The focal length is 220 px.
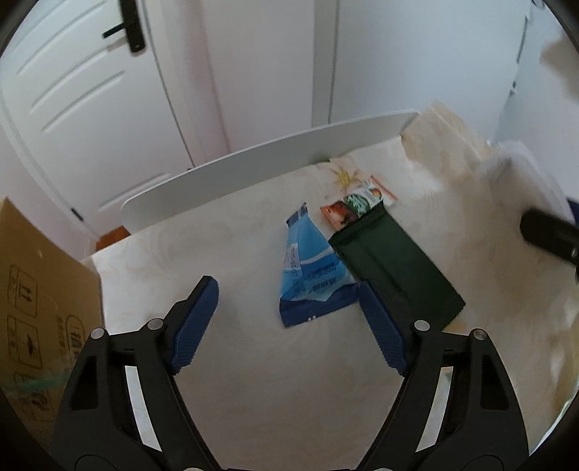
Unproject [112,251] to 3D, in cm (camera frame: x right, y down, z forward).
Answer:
(-13.4, 2.3, 12.7)

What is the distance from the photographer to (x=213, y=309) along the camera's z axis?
0.103 m

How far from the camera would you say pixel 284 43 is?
15.5cm

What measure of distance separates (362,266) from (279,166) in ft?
0.285

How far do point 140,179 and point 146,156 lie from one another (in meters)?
0.140

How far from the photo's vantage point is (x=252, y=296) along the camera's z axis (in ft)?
0.387

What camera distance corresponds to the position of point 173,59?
58.3cm

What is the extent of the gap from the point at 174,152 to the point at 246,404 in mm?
1056

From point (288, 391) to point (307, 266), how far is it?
0.220 feet

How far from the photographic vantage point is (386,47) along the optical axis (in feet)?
0.458

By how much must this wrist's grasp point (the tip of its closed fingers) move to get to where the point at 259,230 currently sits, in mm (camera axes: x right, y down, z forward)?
(-19, -28, 9)

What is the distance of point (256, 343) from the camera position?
0.340ft

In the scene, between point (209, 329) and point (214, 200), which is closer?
point (209, 329)

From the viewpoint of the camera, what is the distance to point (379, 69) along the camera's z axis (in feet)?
0.519

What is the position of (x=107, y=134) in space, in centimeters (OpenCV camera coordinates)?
(-77.1, -36.0, 65.2)

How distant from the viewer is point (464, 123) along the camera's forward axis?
125 millimetres

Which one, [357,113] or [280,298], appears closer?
[280,298]

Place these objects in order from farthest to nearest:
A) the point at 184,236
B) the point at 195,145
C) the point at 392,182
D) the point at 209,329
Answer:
1. the point at 195,145
2. the point at 392,182
3. the point at 184,236
4. the point at 209,329

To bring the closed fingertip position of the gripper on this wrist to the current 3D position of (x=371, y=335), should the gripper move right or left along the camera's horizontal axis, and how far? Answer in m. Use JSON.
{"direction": "right", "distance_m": 0.044}

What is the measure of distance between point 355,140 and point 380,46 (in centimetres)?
9.4

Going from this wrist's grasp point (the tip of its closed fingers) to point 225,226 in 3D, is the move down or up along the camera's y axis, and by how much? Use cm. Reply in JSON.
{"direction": "up", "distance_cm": 3.1}

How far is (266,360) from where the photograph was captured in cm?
9.8

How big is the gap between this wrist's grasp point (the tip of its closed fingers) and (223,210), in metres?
0.063

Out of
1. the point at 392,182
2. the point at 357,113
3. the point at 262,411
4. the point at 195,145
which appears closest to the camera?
the point at 262,411

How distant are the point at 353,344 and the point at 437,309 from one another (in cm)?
5.6

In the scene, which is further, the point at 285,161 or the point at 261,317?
the point at 285,161

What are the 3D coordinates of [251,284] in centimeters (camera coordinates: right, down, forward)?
(-2.2, 3.6, 12.2)
